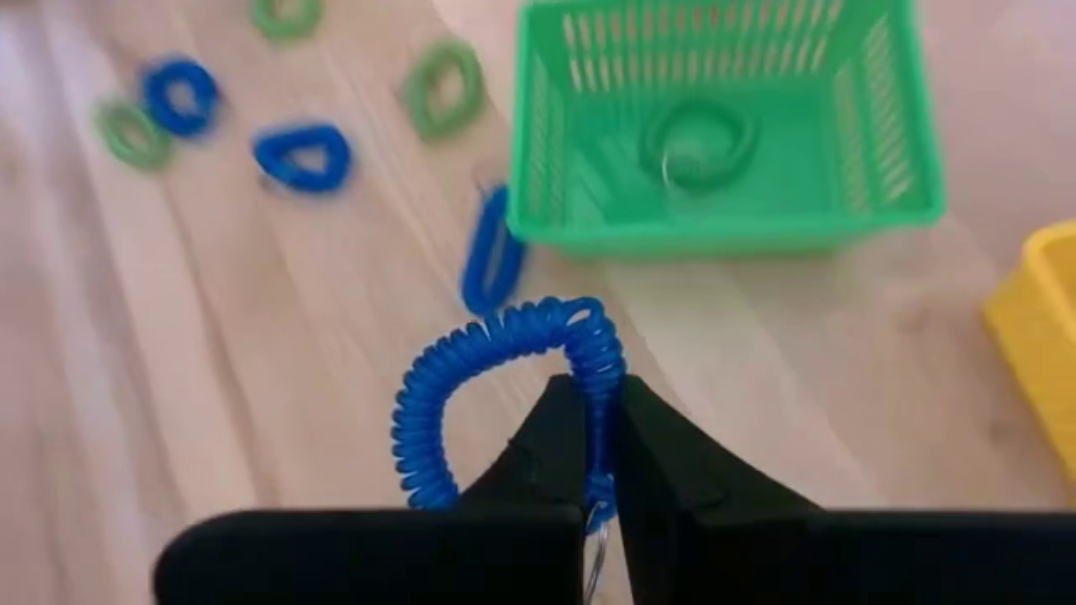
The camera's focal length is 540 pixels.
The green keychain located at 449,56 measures 45 mm across.
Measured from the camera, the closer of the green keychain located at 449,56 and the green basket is the green basket.
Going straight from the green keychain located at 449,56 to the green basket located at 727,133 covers 158 mm.
